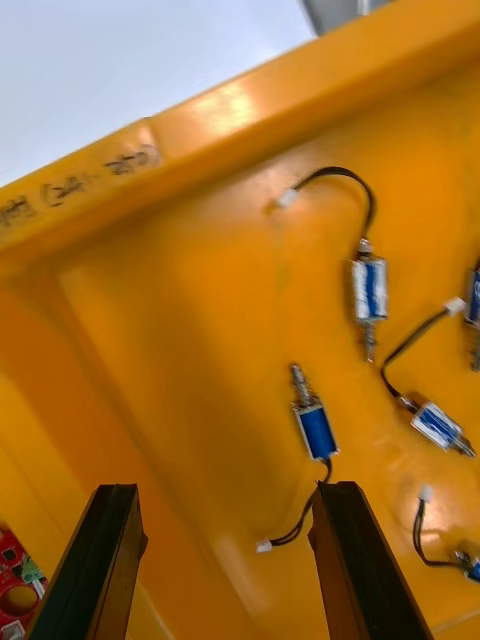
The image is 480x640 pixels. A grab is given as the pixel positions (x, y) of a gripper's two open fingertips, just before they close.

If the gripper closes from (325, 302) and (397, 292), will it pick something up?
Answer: Yes

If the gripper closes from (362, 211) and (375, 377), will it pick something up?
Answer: No

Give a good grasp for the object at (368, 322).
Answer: [[324, 305], [399, 293]]

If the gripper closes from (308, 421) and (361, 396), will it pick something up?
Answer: No

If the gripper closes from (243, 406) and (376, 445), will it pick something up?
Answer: Yes

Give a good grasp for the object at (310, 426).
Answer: [[273, 420], [340, 394]]

